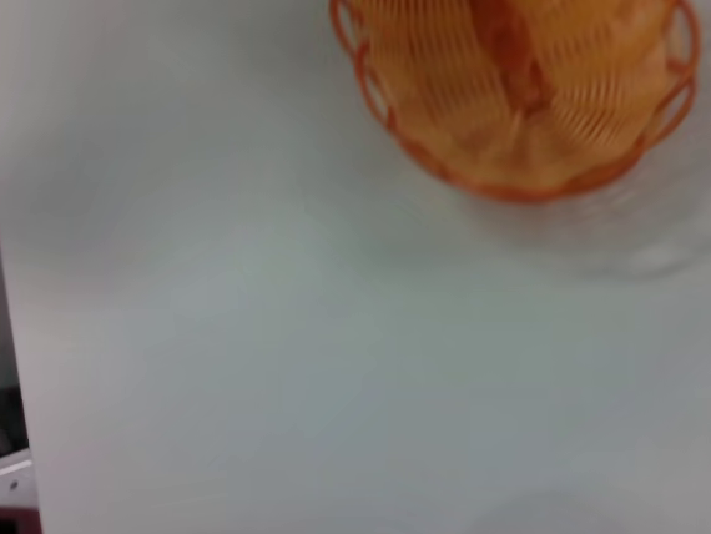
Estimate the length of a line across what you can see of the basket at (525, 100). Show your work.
True size ≈ 13.0 cm
Opposite edges: (366, 101), (692, 101)
Size in pixels = 692 − 366 = 326 px
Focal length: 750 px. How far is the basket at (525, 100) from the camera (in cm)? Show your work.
Distance from the camera = focal length × true size ÷ size in pixels = 750 × 13.0 ÷ 326 = 29.9 cm
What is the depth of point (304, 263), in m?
0.30
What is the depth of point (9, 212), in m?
0.34
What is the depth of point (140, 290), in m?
0.32
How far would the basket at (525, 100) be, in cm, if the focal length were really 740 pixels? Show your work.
Distance from the camera = focal length × true size ÷ size in pixels = 740 × 13.0 ÷ 326 = 29.5 cm
